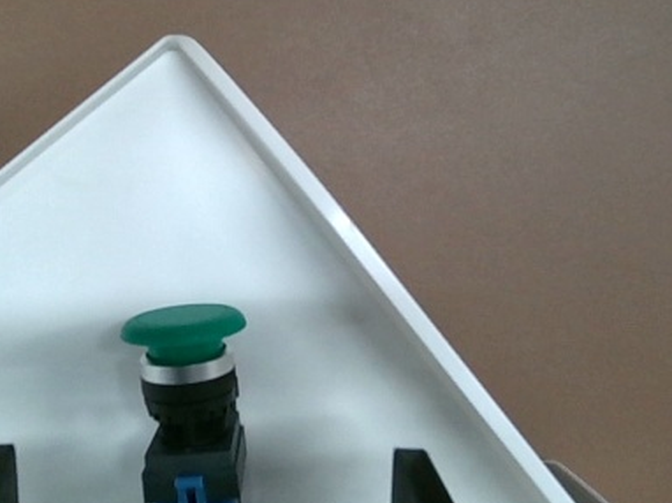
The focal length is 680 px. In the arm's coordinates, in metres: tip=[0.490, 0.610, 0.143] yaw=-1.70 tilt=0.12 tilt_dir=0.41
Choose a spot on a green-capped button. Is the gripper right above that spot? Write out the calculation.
Green-capped button: at (183, 335)
Where the gripper would land: (231, 409)
Gap right in the picture ~ -0.013 m
Gap up in the picture ~ 0.024 m
Picture right, in the arm's axes = (cos(yaw), sin(yaw)) = (cos(-1.70), sin(-1.70)) = (-0.129, -0.992)
Picture up, in the arm's axes = (-sin(yaw), cos(yaw)) = (0.992, -0.129)
Move = gap right * picture right + gap up * picture up = -0.013 * (-0.129, -0.992) + 0.024 * (0.992, -0.129) = (0.025, 0.010) m
Goal = tip + move = (0.490, 0.610) + (0.025, 0.010) = (0.515, 0.620) m
Length of the move = sqrt(0.025**2 + 0.010**2) = 0.027 m
Lined up (within 0.02 m)? 0.027 >= 0.02, so no
